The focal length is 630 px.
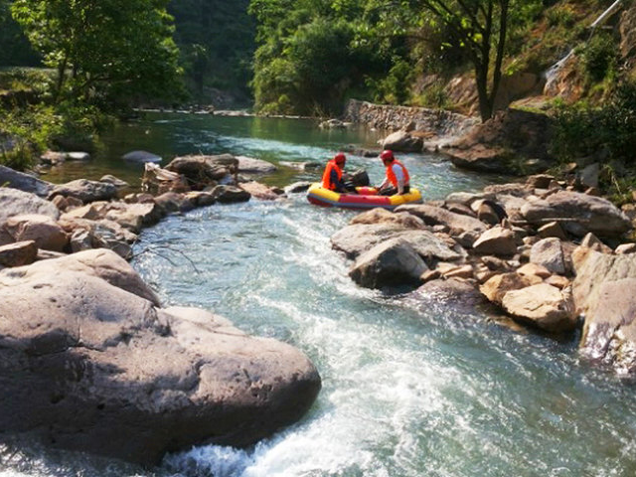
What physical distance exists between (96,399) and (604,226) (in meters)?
7.84

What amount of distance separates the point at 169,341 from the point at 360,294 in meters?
3.25

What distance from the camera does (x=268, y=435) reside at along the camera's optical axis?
4.53m

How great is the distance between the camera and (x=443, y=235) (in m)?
9.61

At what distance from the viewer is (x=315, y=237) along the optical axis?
10.1 metres

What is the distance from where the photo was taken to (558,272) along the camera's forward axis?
7.85 metres

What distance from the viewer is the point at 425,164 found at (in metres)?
18.3

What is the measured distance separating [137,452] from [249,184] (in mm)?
10081

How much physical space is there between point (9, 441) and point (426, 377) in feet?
11.0

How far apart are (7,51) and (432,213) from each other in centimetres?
4828

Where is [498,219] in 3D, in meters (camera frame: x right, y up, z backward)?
(3.06, 0.33, -10.58)

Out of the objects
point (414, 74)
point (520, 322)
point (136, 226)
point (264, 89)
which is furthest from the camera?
point (264, 89)

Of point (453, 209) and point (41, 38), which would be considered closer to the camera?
point (453, 209)

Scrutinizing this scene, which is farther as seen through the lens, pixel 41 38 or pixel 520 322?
pixel 41 38

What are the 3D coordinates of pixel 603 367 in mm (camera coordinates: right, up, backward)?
(2700, -1216, -5897)

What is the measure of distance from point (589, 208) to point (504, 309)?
135 inches

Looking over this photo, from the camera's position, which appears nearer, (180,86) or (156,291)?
(156,291)

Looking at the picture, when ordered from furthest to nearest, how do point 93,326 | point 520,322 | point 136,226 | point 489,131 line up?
point 489,131
point 136,226
point 520,322
point 93,326

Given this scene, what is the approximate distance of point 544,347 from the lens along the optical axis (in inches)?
249

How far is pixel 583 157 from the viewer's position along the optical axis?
14625mm

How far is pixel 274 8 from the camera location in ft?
158

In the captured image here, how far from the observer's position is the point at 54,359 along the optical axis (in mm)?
4195

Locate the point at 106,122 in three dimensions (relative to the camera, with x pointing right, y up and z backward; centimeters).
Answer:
(-644, 353, -1914)
